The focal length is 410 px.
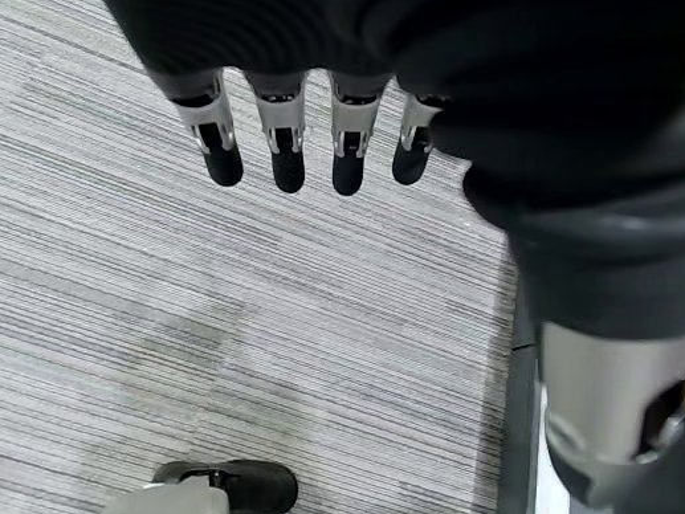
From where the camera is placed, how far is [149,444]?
0.529m

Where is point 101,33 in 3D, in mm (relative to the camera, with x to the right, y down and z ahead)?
(-421, -389, 748)

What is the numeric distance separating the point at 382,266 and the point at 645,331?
662mm

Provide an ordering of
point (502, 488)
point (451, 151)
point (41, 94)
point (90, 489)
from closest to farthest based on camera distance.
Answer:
point (451, 151), point (90, 489), point (502, 488), point (41, 94)

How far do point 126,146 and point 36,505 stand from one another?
50.9 cm

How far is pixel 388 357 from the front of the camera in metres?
0.653

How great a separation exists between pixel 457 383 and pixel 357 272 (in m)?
0.247

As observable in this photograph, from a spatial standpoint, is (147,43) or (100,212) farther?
(100,212)

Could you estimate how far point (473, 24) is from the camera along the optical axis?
0.047 metres

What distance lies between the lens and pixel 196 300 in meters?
0.610

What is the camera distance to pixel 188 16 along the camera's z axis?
0.069 m

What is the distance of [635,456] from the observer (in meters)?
0.062

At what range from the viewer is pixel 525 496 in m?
0.513

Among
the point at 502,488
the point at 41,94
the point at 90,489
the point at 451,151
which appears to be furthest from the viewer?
the point at 41,94

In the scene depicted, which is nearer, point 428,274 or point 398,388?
point 398,388

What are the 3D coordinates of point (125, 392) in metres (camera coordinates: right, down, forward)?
(-0.287, 0.180, 0.544)

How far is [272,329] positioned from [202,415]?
0.495 feet

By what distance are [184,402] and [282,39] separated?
22.61 inches

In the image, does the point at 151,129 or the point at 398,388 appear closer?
the point at 398,388

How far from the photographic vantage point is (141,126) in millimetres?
695

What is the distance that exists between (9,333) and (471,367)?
0.668 metres

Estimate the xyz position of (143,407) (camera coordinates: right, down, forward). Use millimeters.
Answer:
(-263, 200, 543)

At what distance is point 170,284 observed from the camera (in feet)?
1.999
